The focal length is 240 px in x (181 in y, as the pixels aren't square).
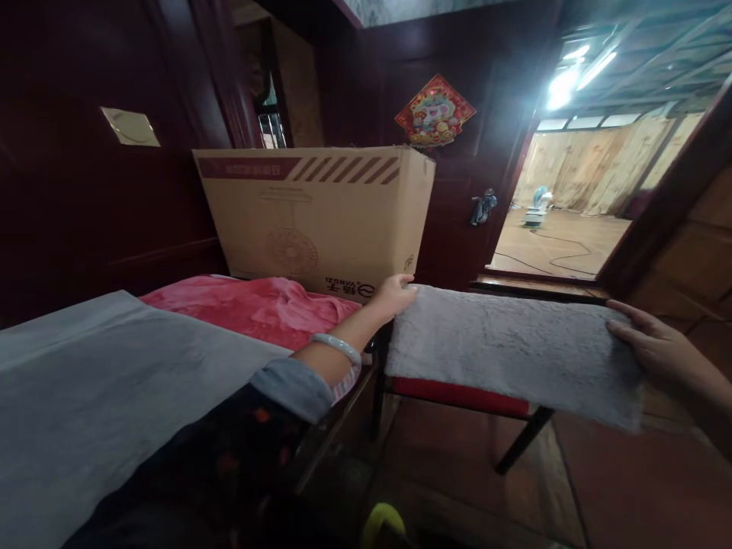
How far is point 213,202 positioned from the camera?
2.394ft

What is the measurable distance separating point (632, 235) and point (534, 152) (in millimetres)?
4543

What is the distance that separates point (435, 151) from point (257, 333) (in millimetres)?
1613

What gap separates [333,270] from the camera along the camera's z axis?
683mm

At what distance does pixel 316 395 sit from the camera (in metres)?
0.23

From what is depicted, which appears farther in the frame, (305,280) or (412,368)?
(305,280)

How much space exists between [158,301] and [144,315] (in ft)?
0.38

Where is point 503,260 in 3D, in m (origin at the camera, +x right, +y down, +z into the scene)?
(1.428, -0.192, 2.500)

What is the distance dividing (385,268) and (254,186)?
0.43 metres

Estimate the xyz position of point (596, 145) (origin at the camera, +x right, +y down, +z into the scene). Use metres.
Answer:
(3.994, -2.915, 4.153)

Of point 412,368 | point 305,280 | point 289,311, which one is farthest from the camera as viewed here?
point 305,280

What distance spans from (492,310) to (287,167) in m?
0.58

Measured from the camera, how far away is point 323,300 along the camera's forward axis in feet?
2.22

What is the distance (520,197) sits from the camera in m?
5.60

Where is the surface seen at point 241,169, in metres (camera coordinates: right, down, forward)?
(-0.313, -0.346, 0.630)

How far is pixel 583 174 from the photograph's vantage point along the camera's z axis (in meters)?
4.95

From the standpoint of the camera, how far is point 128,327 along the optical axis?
1.855 ft

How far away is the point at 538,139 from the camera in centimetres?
464.4

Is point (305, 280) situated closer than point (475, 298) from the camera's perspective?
No

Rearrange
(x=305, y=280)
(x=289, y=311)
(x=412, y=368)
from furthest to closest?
(x=305, y=280) > (x=289, y=311) > (x=412, y=368)

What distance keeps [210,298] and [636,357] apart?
2.785ft

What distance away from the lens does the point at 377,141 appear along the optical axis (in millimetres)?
1536
